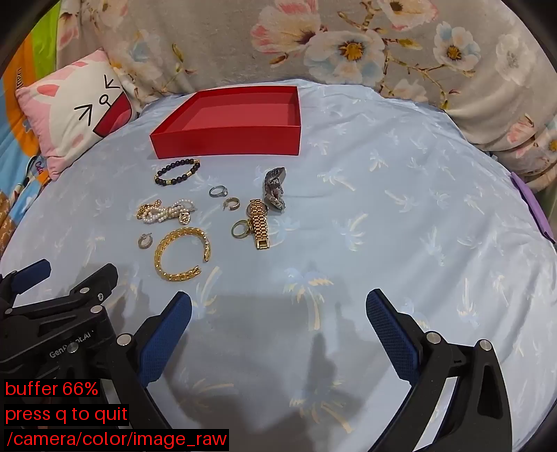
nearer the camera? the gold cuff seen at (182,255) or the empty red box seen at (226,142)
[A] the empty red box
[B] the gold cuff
[B]
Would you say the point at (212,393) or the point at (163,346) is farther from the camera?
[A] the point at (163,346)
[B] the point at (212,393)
[B]
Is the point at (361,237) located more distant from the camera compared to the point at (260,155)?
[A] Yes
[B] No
[B]
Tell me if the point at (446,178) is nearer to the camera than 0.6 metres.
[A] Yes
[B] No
[A]
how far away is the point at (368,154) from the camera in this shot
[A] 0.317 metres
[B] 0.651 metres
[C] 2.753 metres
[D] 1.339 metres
[A]
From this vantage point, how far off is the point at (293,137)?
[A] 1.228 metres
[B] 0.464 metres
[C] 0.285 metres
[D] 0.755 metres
[C]
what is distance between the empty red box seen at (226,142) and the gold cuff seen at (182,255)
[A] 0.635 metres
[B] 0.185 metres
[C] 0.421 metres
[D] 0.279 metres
[B]
